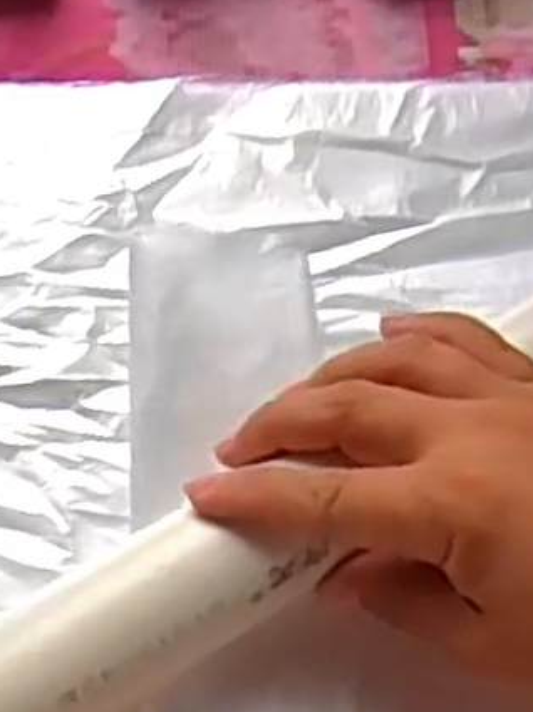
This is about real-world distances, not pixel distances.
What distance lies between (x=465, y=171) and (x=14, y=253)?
0.495 ft

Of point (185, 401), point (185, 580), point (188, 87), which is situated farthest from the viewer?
point (188, 87)

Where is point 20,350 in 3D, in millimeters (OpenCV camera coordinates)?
(-77, -2, 375)

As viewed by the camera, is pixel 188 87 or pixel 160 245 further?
pixel 188 87

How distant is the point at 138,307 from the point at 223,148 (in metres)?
0.069

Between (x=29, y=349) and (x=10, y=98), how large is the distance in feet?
0.312

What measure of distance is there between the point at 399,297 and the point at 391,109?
0.222 ft

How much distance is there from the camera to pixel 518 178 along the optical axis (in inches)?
16.49

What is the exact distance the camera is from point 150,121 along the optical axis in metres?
0.412

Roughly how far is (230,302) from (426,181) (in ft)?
0.268

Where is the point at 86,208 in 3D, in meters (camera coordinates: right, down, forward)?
(-0.059, -0.048, 0.395)

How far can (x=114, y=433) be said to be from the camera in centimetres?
36.8

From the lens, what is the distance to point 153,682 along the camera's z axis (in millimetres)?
313

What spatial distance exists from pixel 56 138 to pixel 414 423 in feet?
0.555

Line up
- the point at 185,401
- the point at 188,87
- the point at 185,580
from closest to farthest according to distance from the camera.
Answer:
the point at 185,580
the point at 185,401
the point at 188,87

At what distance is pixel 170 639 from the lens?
311mm

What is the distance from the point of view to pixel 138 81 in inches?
16.70

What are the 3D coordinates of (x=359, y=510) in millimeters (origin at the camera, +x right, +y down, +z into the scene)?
(23, 38, 299)

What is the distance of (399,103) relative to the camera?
0.424m

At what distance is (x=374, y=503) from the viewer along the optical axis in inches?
11.72

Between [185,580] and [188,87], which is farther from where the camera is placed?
[188,87]

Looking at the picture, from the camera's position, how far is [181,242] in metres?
0.382
